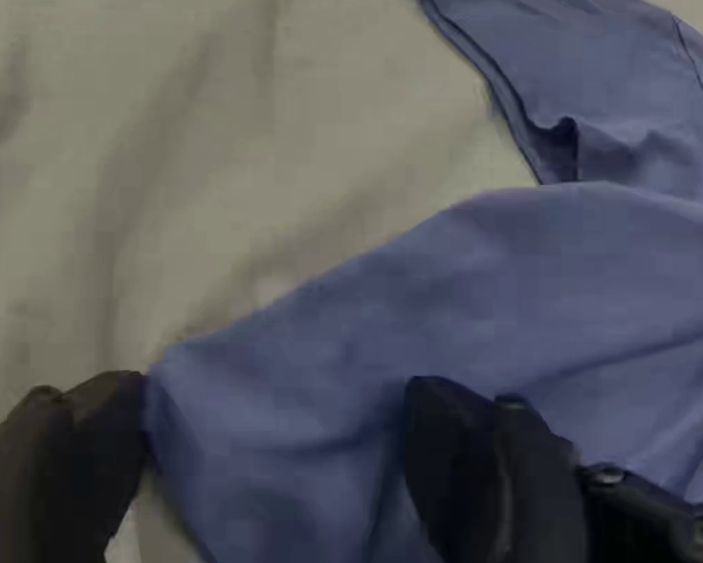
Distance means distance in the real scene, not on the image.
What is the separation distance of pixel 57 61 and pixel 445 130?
0.530ft

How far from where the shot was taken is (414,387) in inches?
5.22

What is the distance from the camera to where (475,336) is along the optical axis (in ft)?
0.468

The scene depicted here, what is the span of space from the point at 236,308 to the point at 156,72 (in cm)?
9.5

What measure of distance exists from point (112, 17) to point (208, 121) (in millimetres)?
88

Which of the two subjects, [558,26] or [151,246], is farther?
[558,26]

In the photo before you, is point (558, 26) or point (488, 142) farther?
point (558, 26)

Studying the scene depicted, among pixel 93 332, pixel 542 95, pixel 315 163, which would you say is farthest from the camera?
pixel 542 95

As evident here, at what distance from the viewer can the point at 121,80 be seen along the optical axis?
0.116 m

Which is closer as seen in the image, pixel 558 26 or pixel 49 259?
pixel 49 259

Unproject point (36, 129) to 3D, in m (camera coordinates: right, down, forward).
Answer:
(-0.114, -0.052, 0.104)

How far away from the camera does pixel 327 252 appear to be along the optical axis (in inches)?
4.31

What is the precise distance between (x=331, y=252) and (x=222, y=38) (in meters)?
0.099

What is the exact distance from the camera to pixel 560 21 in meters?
0.171

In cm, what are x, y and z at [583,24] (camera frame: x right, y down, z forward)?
(14.6, -13.9, 17.6)

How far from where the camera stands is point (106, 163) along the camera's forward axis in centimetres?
10.5

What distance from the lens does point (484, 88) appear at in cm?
14.2

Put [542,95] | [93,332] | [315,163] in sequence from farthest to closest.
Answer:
[542,95]
[315,163]
[93,332]

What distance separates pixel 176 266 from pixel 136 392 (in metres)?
0.041

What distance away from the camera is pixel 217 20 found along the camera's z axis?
0.132 meters

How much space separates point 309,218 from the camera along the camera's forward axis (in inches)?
4.38

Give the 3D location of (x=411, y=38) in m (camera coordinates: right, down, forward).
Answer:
(0.029, -0.099, 0.145)

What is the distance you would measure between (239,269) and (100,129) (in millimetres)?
73
